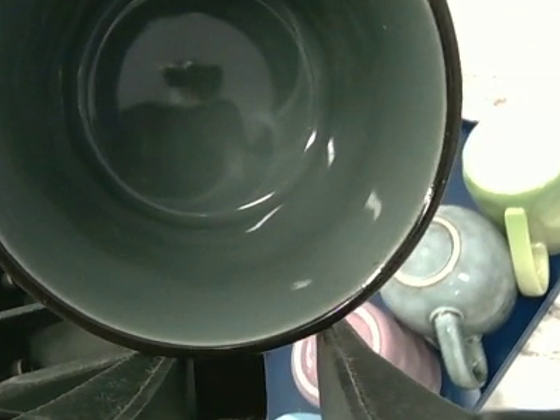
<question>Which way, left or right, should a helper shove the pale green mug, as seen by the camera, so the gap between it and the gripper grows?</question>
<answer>Right</answer>
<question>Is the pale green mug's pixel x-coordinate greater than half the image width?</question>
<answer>Yes</answer>
